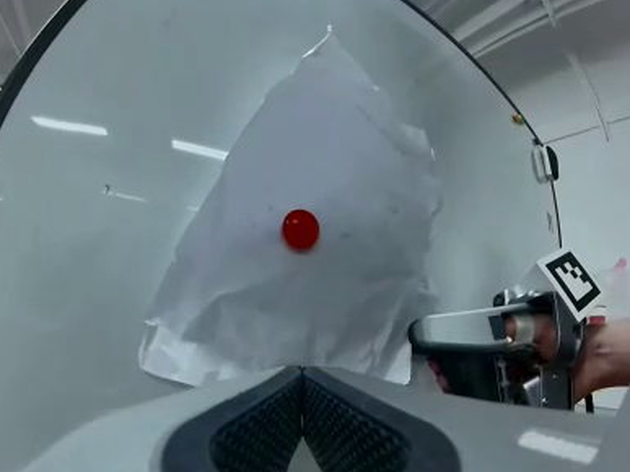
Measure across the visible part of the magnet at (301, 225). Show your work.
Real size ~ 3.1 cm
Edges: (301, 210), (301, 251)
Size in pixels = 251 - 210 = 41 px
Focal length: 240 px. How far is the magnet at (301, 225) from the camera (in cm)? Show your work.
Distance = focal length * real size / size in pixels = 240 * 3.1 / 41 = 18.1 cm
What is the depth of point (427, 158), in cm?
26.5
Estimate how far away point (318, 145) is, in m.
0.203
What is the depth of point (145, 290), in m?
0.140
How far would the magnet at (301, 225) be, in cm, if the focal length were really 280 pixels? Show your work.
Distance = focal length * real size / size in pixels = 280 * 3.1 / 41 = 21.2 cm
